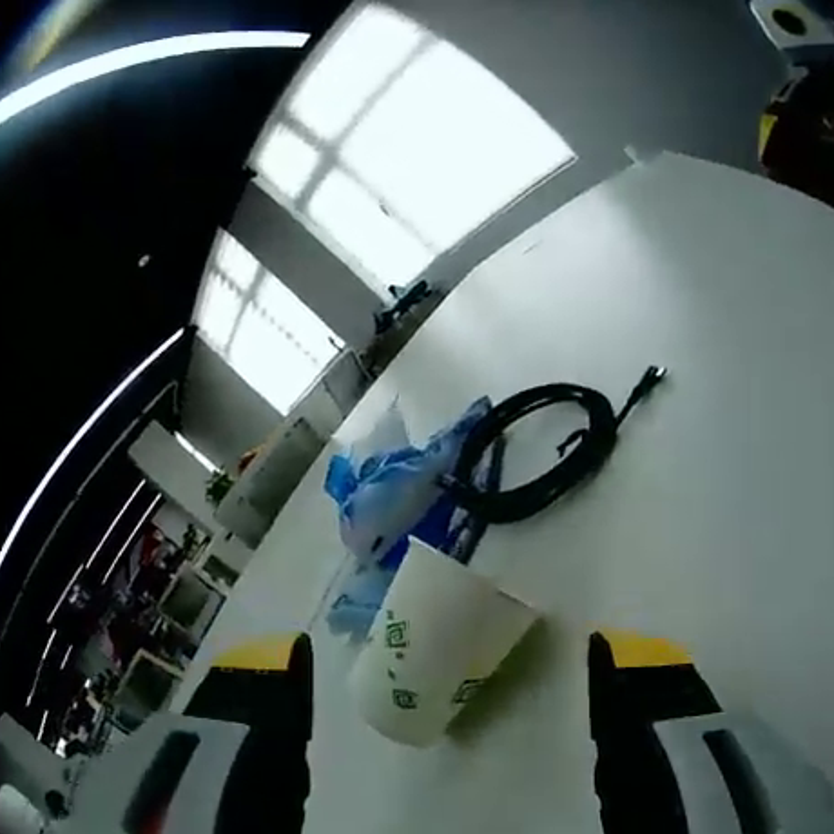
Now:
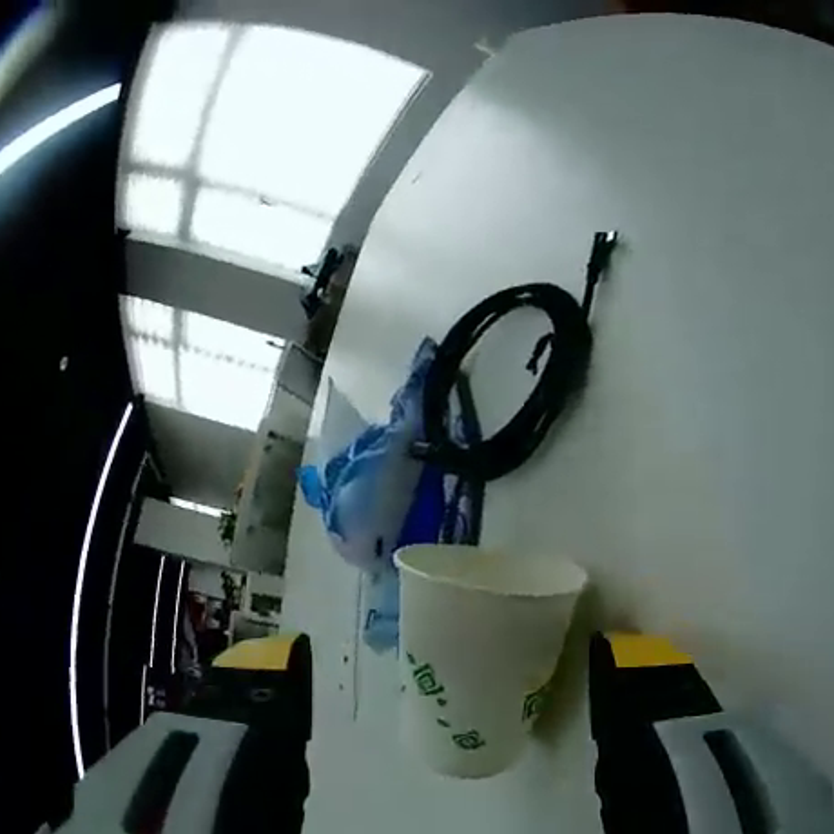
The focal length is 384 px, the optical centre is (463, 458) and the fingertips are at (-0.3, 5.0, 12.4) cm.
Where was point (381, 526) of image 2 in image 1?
[388, 527]
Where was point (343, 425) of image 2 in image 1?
[389, 435]
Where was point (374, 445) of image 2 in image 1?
[410, 460]
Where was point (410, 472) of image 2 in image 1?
[431, 494]
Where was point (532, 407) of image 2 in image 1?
[548, 479]
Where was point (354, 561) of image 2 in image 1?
[351, 547]
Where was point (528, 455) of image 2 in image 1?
[532, 514]
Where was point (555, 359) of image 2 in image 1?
[580, 450]
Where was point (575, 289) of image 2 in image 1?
[616, 403]
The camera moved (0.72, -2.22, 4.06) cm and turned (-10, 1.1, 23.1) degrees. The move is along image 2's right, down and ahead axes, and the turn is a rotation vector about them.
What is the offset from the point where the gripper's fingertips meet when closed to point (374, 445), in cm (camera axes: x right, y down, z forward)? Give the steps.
In image 1: (410, 460)
Lens distortion: small
Without the rotation = (410, 460) rotated by (10, -1.1, -23.1) degrees = (394, 417)
Disparity in y = 417 - 445 = -28 px
Pixels from centre = 417 - 458 = -41 px
Depth = (focal length · move down - pixels from centre · move ahead) / disparity = (384 · (-2.22) - (-41) · 4.06) / (-28) = (-852.48 - (-166.46)) / (-28) = -686.02 / (-28) = 24.5 cm
Right of the camera = (x - centre x) · depth / focal length = (374 - 463) · 24.5 / 384 = -5.7 cm
Down from the camera = (y - centre y) · depth / focal length = (445 - 458) · 24.5 / 384 = -0.8 cm
From the fingertips = (right, down, depth) - fingertips = (-5.7, -0.8, 24.5) - (-0.3, 5.0, 12.4) = (-5.4, -5.8, 12.1) cm
Would the fingertips close on that exact spot? no
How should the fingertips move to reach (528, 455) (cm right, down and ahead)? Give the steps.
In image 1: (532, 514)
Lens distortion: small
Without the rotation = (532, 514) rotated by (10, -1.1, -23.1) degrees = (527, 419)
Disparity in y = 419 - 455 = -36 px
Pixels from centre = 419 - 458 = -39 px
Depth = (focal length · move down - pixels from centre · move ahead) / disparity = (384 · (-2.22) - (-39) · 4.06) / (-36) = (-852.48 - (-158.34)) / (-36) = -694.14 / (-36) = 19.3 cm
Right of the camera = (x - centre x) · depth / focal length = (528 - 463) · 19.3 / 384 = 3.3 cm
Down from the camera = (y - centre y) · depth / focal length = (455 - 458) · 19.3 / 384 = -0.2 cm
From the fingertips = (right, down, depth) - fingertips = (3.3, -0.2, 19.3) - (-0.3, 5.0, 12.4) = (3.6, -5.2, 6.9) cm
Would the fingertips close on that exact spot? no
